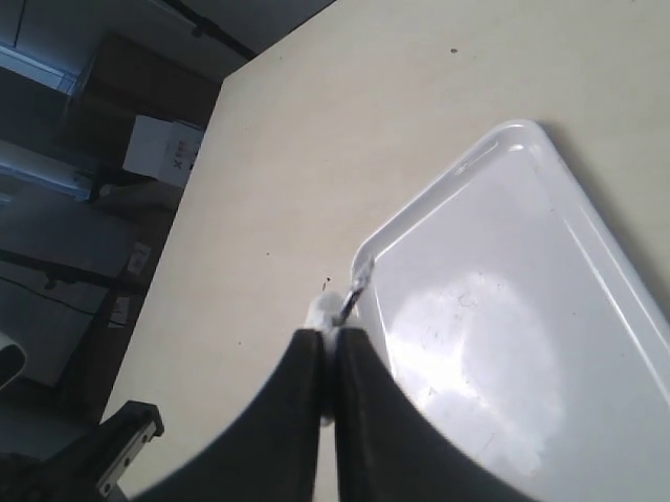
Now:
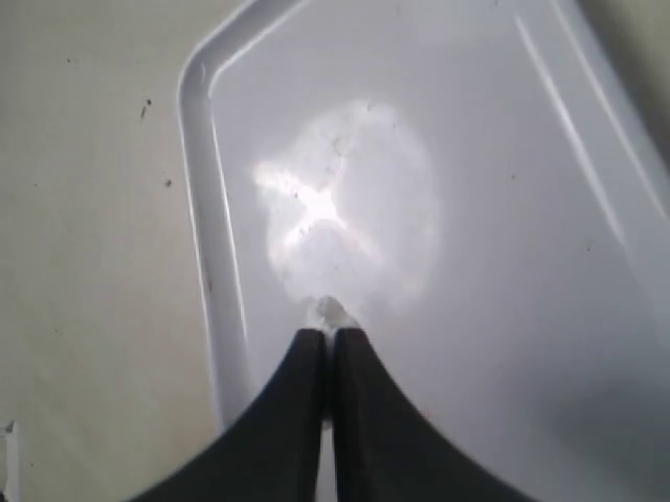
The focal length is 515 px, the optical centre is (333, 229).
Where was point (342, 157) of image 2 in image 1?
[466, 307]
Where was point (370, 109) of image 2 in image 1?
[481, 275]
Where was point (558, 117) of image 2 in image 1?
[596, 276]
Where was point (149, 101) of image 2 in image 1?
[328, 279]
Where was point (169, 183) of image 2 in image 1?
hidden
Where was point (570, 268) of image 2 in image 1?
[614, 365]
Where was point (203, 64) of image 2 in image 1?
[367, 253]
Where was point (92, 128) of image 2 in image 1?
[284, 298]
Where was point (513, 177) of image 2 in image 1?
[574, 313]
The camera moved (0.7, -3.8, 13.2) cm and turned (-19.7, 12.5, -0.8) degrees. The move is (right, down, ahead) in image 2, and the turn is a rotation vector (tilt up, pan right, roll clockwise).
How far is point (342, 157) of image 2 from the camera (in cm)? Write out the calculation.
In image 1: (466, 307)
Lens distortion: small
Without the rotation = (466, 307) rotated by (19.7, -12.5, 0.8) degrees = (350, 129)
Shift in y = 129 - 157 = -28 px
Pixels from centre = 129 - 229 = -100 px
Depth = (focal length · move down - pixels from centre · move ahead) / shift = (515 · (-3.8) - (-100) · 13.2) / (-28) = (-1957 - (-1320)) / (-28) = -637 / (-28) = 22.8 cm
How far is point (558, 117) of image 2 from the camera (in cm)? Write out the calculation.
In image 1: (596, 276)
Lens distortion: small
Without the rotation = (596, 276) rotated by (19.7, -12.5, 0.8) degrees = (471, 102)
Shift in x = 471 - 558 = -87 px
Pixels from centre = 471 - 333 = 138 px
Depth = (focal length · move right - pixels from centre · move ahead) / shift = (515 · 0.7 - 138 · 13.2) / (-87) = (360.5 - 1821.6) / (-87) = -1461.1 / (-87) = 16.8 cm
